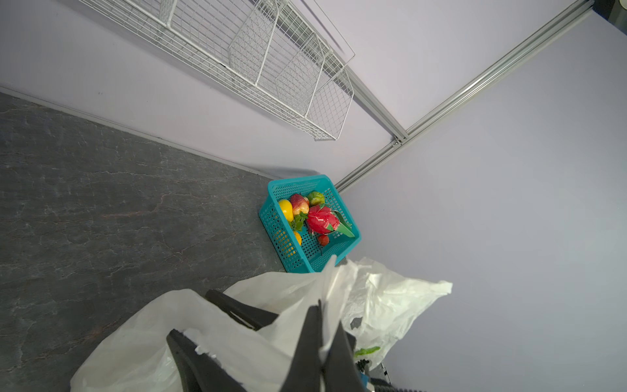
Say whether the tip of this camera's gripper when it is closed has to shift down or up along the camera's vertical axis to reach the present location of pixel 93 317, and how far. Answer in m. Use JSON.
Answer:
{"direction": "down", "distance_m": 0.112}

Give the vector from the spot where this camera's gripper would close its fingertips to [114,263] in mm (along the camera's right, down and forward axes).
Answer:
(-324, 54, 257)

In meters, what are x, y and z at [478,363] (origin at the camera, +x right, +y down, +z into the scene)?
(0.455, 0.450, 0.621)

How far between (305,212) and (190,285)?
14.09 inches

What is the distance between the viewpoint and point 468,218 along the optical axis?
70.0 centimetres

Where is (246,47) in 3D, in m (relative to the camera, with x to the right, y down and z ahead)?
(-0.142, -0.271, 0.440)

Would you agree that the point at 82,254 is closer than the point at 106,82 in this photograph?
Yes

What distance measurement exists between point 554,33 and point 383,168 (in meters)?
0.597

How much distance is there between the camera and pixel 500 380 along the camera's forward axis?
1.931 feet

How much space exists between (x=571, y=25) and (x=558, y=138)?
0.301 metres

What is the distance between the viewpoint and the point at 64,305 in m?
0.294

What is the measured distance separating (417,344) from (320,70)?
82.7 centimetres

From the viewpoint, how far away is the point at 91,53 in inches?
14.88

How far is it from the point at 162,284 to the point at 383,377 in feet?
2.285

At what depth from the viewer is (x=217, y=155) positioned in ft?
2.135

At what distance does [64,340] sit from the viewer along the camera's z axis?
281 millimetres

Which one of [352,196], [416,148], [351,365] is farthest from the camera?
[352,196]

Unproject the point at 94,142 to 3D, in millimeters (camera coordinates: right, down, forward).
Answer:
(-422, -89, 416)

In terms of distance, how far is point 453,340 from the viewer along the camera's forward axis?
66.7cm

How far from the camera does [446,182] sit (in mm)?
759

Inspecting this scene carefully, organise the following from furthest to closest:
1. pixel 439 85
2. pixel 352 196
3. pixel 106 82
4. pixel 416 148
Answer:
pixel 352 196, pixel 416 148, pixel 439 85, pixel 106 82

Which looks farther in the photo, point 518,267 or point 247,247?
point 518,267

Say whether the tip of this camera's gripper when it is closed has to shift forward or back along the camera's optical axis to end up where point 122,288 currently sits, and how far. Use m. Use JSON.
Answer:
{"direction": "forward", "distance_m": 0.251}

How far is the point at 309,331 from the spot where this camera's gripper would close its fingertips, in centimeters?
1.7

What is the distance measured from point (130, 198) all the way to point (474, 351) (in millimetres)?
928

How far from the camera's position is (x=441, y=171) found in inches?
30.57

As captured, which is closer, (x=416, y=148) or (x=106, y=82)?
(x=106, y=82)
